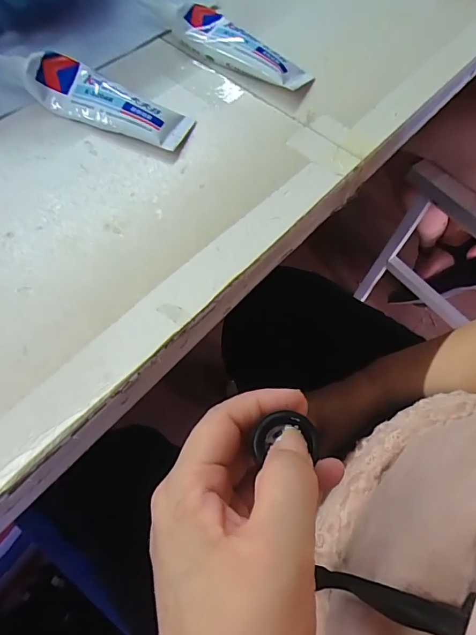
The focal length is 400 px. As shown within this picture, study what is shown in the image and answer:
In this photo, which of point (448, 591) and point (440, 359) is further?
point (440, 359)

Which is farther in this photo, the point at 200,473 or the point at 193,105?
the point at 193,105

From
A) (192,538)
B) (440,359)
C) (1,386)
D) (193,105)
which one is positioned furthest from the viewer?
(440,359)

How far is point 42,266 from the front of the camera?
0.706ft

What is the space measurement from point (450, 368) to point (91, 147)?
0.32m

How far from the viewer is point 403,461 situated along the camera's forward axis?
0.27m

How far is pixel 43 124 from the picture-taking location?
261 mm

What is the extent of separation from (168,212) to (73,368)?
10.3 centimetres

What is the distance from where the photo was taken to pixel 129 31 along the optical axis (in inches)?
12.48

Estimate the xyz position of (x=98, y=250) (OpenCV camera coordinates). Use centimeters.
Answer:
(-7.7, -3.7, 22.2)

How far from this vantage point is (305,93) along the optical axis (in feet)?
0.94

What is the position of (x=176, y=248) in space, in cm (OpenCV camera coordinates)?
(-3.4, -3.8, 22.6)

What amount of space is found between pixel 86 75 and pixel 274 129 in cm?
12.8

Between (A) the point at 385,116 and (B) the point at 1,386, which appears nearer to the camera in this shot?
(B) the point at 1,386

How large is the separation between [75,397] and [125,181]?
135mm

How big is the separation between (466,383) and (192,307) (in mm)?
258

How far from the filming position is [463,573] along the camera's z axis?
199mm

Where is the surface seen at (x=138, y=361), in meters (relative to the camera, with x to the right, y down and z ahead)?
(-0.048, 0.021, 0.195)

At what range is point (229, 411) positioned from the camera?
0.17m

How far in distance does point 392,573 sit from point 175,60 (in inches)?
14.19

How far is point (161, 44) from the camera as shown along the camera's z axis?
310mm

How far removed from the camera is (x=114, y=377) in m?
0.19

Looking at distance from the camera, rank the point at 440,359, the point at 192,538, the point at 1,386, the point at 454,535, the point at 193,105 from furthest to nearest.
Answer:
the point at 440,359 > the point at 193,105 > the point at 454,535 > the point at 1,386 > the point at 192,538
